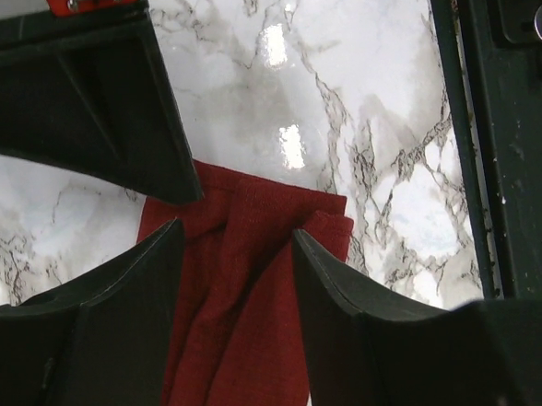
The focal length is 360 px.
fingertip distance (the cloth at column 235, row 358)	7 centimetres.
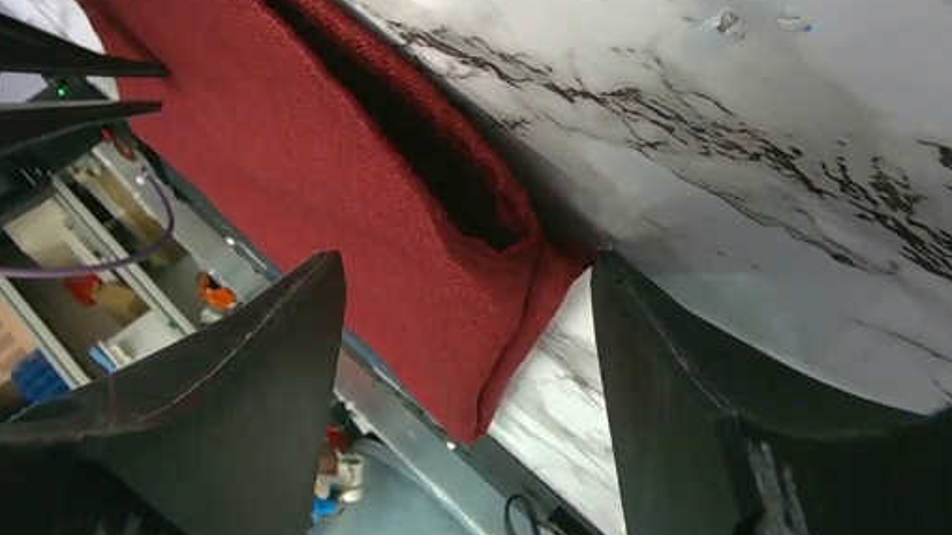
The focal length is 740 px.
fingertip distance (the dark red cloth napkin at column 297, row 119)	9 centimetres.
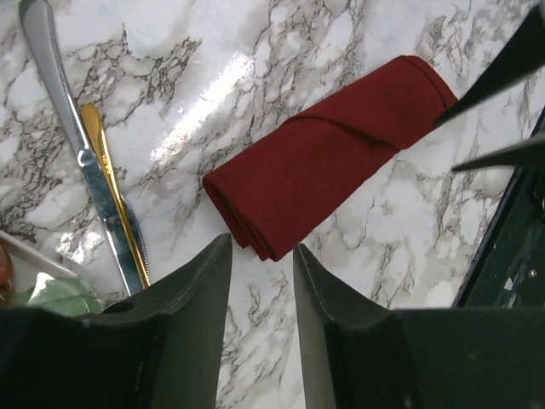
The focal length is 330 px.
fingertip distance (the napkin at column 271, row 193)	11 centimetres.
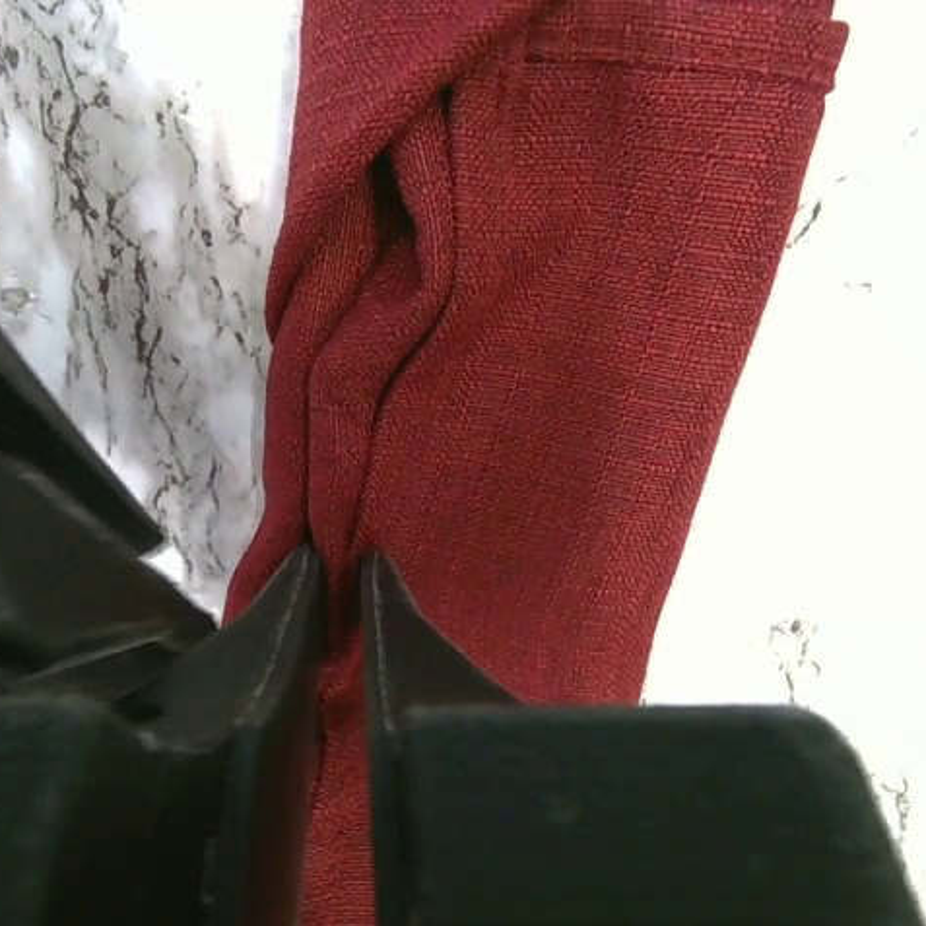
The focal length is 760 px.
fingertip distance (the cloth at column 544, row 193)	8 centimetres.
